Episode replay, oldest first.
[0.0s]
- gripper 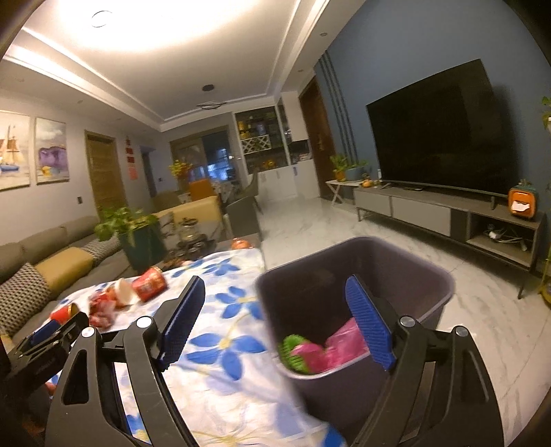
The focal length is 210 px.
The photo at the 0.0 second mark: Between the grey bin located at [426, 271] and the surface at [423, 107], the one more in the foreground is the grey bin located at [426, 271].
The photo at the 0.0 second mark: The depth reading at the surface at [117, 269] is one hundred thirty-one centimetres.
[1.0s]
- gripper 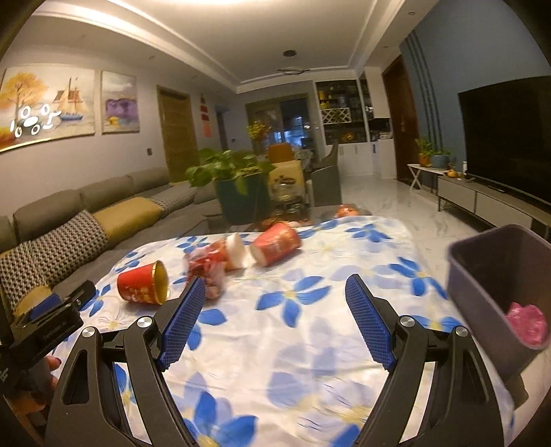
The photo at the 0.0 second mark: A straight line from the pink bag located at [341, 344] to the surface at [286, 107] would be four hundred seventy-four centimetres long.
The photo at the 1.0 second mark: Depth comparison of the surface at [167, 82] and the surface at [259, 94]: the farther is the surface at [259, 94].
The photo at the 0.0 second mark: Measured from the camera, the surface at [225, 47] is two hundred seven centimetres away.
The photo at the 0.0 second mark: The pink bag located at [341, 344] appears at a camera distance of twenty-three centimetres.
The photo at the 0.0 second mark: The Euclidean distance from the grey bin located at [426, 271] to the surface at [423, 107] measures one hundred sixty-two centimetres.
